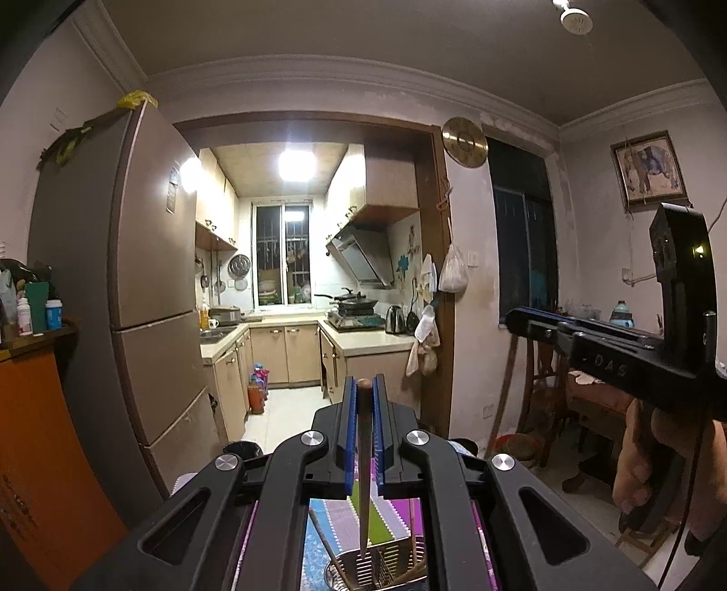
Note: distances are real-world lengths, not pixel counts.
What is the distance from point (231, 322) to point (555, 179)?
341.5cm

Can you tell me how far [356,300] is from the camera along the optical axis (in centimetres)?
235.7

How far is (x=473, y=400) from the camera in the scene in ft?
5.31

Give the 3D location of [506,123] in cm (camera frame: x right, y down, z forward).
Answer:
(108.4, -140.1, 156.2)

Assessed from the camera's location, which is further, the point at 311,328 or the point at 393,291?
the point at 311,328

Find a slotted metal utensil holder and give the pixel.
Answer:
[386, 566]

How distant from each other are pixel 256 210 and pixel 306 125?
90.07 inches

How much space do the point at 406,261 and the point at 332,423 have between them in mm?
2037

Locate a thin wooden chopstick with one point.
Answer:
(362, 478)

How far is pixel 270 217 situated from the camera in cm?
335.6

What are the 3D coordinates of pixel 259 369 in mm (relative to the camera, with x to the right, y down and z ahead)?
(-1088, 630, 2782)

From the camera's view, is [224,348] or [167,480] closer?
[167,480]

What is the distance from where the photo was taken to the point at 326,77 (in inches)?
48.13

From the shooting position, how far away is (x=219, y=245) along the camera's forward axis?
8.779 feet

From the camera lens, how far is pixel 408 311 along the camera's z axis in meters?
2.07

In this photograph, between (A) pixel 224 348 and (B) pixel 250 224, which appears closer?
(A) pixel 224 348

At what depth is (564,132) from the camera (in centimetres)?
159.2

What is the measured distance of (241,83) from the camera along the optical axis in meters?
1.10

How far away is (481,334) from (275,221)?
113.56 inches
